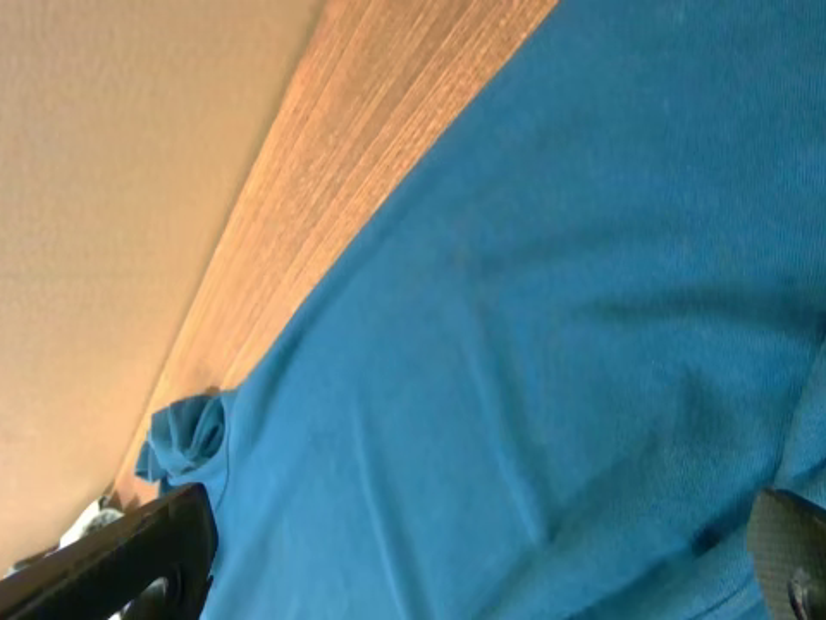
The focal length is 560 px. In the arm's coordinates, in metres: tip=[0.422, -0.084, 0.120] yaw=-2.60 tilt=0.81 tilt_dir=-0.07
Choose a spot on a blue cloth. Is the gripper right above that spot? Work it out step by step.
Blue cloth: pixel (680, 302)
Where the gripper would land: (736, 411)
Error right in the image ~ -0.020 m
Error up in the image ~ 0.038 m
Image right, in the arm's axes = (cos(yaw), sin(yaw)) = (cos(-2.60), sin(-2.60)) = (-0.857, -0.516)
Image up, in the arm's axes = (-sin(yaw), cos(yaw)) = (0.516, -0.857)
Move = error right * image right + error up * image up = -0.020 * (-0.857, -0.516) + 0.038 * (0.516, -0.857) = (0.037, -0.022) m
Goal = tip + move = (0.422, -0.084) + (0.037, -0.022) = (0.459, -0.106) m
Distance to move = sqrt(0.037**2 + (-0.022)**2) = 0.043 m
Lined up (within 0.02 m)? 0.043 >= 0.02, so no
